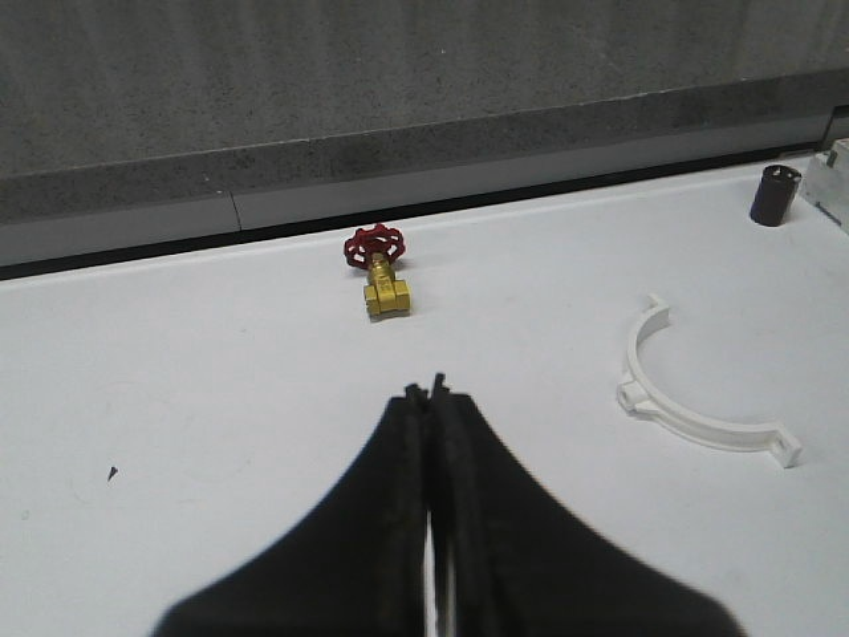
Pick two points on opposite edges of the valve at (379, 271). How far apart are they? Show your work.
Actual size ≈ 7.1 cm
Edges: (370, 229), (388, 311)
Apparent size = √((388 − 370)² + (311 − 229)²) = 84 px
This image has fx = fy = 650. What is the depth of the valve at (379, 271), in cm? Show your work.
Depth = focal length × actual size / apparent size = 650 × 7.1 / 84 = 54.9 cm
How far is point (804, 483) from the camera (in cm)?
39.3
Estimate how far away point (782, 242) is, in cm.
57.0
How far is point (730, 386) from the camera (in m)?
0.452
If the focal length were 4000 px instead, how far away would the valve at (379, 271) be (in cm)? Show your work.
Depth = focal length × actual size / apparent size = 4000 × 7.1 / 84 = 338.1 cm
